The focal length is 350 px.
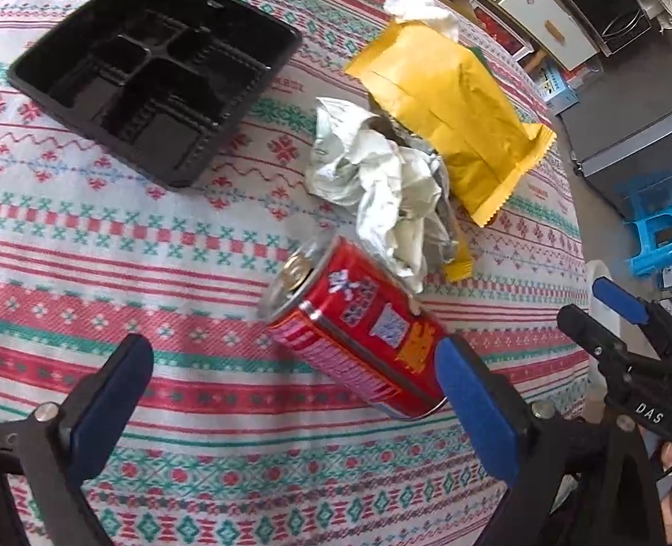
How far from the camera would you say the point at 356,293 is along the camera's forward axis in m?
0.12

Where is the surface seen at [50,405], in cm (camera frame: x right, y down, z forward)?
(-6.8, 3.6, 6.0)

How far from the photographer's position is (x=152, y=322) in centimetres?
13.1

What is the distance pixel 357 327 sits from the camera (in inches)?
4.90

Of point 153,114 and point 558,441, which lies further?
point 153,114

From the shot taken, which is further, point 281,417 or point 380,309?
point 281,417

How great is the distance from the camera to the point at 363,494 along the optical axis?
16.4 centimetres

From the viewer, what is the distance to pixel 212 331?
0.14 meters

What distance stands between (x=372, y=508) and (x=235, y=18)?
11.30 inches

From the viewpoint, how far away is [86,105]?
0.13 metres

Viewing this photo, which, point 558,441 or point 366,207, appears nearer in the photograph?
point 558,441

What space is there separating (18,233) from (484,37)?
51.5cm

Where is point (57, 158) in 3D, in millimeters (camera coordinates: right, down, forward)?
(-131, -52, 119)

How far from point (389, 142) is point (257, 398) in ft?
0.43

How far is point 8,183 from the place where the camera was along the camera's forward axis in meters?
0.10

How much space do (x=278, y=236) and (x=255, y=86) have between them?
0.07 m

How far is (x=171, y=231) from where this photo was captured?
0.14 metres

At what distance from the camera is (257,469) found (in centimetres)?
13.8

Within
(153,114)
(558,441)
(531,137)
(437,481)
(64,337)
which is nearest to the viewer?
(558,441)

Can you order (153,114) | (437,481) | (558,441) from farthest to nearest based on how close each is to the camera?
(437,481)
(153,114)
(558,441)

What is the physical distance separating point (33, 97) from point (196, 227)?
0.326 ft

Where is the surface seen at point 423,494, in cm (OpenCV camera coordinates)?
(5.9, 13.9, 18.1)

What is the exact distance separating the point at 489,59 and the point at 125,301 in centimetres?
44.4
